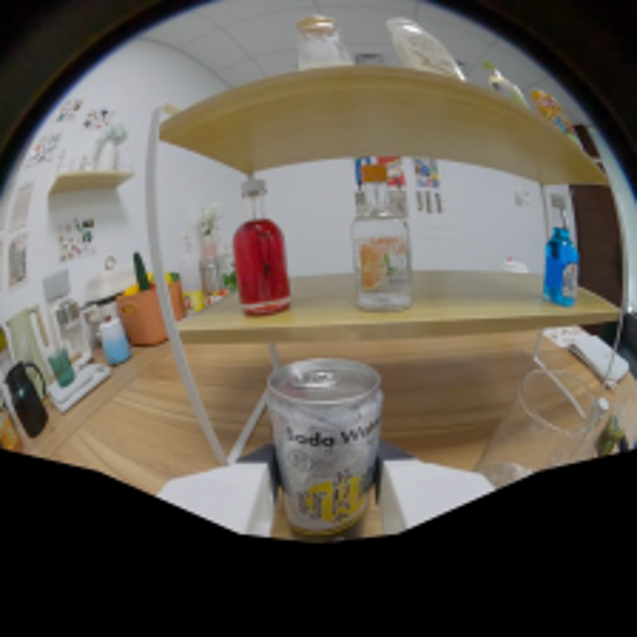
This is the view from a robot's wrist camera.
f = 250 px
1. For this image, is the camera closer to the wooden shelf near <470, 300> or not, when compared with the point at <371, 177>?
no
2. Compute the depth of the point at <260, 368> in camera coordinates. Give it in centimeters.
The depth is 42.9cm.
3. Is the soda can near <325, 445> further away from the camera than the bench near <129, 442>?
no
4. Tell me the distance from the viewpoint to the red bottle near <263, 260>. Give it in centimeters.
That's 16.2cm.
